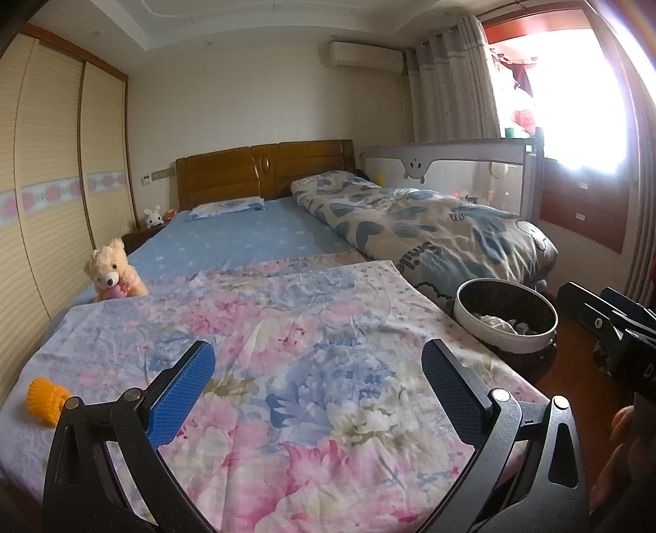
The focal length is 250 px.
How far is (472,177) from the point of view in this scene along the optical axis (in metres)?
1.015

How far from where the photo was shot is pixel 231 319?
1.360ft

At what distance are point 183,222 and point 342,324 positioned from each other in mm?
1823

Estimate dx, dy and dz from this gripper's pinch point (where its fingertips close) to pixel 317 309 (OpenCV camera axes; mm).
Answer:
(4, 32, 293)

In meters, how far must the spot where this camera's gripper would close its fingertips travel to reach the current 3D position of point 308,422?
0.149

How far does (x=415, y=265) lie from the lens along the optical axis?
0.605m

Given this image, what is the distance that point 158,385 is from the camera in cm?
7.2

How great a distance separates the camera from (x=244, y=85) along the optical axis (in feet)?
6.448

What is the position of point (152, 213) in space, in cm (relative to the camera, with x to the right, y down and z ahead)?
(-151.7, -51.9, 196.8)

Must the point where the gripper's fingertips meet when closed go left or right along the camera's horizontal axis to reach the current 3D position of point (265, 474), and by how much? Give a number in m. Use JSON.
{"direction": "left", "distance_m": 0.043}

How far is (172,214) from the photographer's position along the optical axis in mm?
2189

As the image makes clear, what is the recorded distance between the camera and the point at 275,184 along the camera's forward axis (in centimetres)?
233.5

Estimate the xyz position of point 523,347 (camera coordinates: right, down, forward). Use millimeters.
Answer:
(291, 109, 252)

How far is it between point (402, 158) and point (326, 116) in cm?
110.4

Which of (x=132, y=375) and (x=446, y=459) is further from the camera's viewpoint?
(x=132, y=375)

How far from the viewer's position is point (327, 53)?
196.1 cm

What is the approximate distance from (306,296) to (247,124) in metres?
2.305

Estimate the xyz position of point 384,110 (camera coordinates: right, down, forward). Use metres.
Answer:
(0.755, -1.738, 2.301)

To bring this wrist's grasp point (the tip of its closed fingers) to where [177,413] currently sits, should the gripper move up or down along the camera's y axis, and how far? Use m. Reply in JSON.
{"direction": "down", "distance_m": 0.019}

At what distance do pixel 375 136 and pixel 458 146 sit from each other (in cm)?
155.9

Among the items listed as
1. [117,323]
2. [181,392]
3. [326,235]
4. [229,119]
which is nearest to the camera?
[181,392]

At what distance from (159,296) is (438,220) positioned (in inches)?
33.35

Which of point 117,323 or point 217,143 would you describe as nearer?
point 117,323

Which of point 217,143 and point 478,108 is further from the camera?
point 217,143

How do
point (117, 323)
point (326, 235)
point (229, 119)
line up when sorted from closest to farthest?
point (117, 323), point (326, 235), point (229, 119)

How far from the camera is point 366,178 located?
7.478 feet

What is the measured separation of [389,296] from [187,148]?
2489mm
